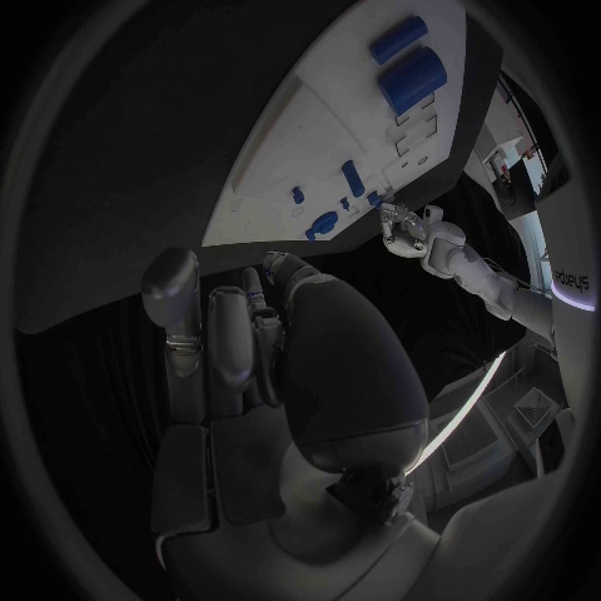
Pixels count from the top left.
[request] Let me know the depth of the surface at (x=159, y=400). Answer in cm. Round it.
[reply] 68 cm
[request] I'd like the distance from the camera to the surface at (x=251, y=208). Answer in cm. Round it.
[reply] 21 cm
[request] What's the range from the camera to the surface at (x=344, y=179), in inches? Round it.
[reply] 8 in
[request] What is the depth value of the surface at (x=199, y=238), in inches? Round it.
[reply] 9 in
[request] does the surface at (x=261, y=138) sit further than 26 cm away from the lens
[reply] no
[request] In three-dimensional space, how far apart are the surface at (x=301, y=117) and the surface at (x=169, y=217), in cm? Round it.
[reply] 16 cm
